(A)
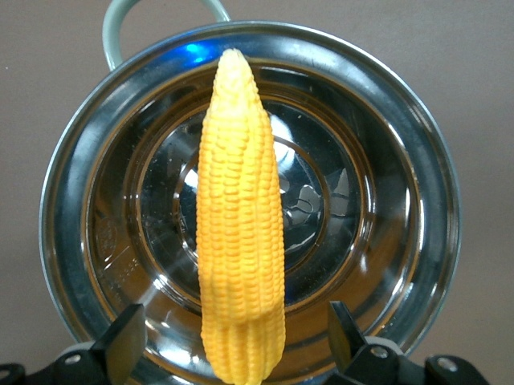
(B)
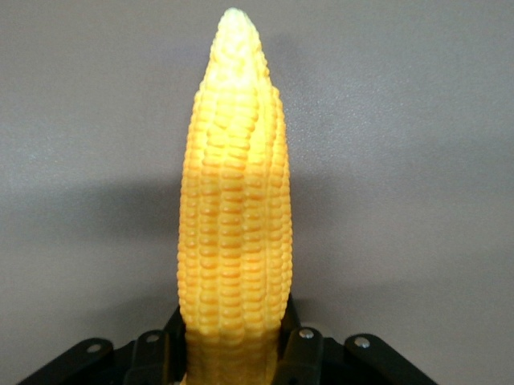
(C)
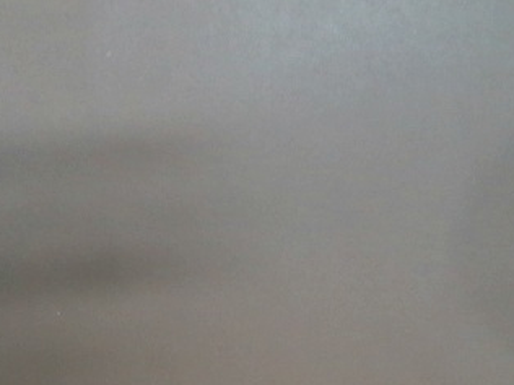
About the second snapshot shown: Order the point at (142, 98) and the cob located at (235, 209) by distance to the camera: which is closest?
The cob located at (235, 209).
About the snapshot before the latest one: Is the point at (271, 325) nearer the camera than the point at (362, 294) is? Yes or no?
Yes.
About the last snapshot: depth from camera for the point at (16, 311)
~566 mm.
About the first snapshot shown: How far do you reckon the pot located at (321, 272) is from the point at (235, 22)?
~221 mm.
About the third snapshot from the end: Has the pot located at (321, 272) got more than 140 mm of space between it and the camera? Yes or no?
Yes.
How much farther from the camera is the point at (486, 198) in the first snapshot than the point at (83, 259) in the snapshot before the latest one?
159 mm.
